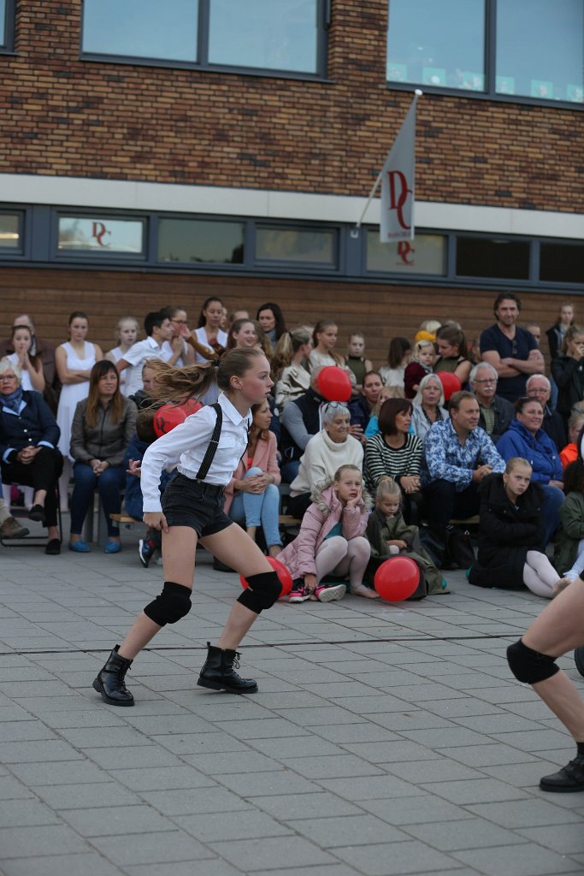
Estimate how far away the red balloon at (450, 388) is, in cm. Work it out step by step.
Opposite edges: (439, 371), (448, 401)
Physical size ≈ 31.7 cm
Size in the image = sqrt((448 - 439)^2 + (401 - 371)^2) = 31 px
Focal length ≈ 1300 px
Distance from the camera = focal length * physical size / size in the image = 1300 * 31.7 / 31 = 1329.4 cm
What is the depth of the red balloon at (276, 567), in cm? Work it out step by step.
Opposite edges: (239, 579), (292, 579)
Physical size ≈ 37.1 cm
Size in the image = 292 - 239 = 53 px
Distance from the camera = focal length * physical size / size in the image = 1300 * 37.1 / 53 = 910.0 cm
